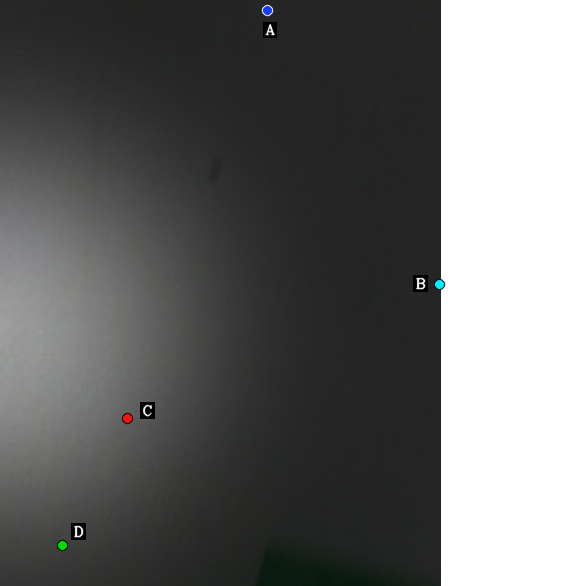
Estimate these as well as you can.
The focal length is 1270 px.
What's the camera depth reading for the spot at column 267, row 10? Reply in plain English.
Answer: Estimated at 0.376 metres.
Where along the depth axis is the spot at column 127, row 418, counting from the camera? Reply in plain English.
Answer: I'd say 0.359 metres.
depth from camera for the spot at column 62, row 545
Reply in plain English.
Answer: 0.353 metres or so.
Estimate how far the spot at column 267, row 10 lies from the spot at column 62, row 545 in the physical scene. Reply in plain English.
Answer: They're about 0.166 metres apart.
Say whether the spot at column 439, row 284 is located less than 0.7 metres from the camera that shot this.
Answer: yes
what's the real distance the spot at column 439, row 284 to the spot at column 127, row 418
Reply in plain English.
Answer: Roughly 0.103 metres.
